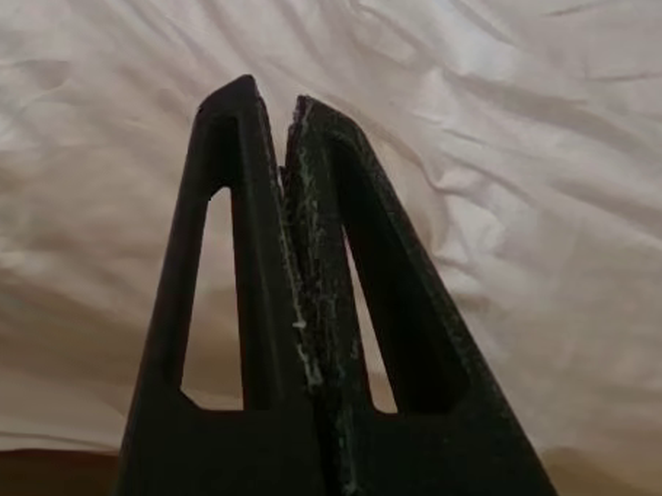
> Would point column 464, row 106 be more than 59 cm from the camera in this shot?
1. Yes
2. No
2
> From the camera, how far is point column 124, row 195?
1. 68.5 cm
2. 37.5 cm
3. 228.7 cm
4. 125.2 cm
2
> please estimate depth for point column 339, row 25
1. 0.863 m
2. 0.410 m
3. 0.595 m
2
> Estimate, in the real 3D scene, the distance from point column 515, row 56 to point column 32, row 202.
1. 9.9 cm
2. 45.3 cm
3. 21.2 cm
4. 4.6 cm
3
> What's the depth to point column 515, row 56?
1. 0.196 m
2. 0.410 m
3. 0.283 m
2
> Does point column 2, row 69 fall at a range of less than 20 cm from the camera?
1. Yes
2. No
2
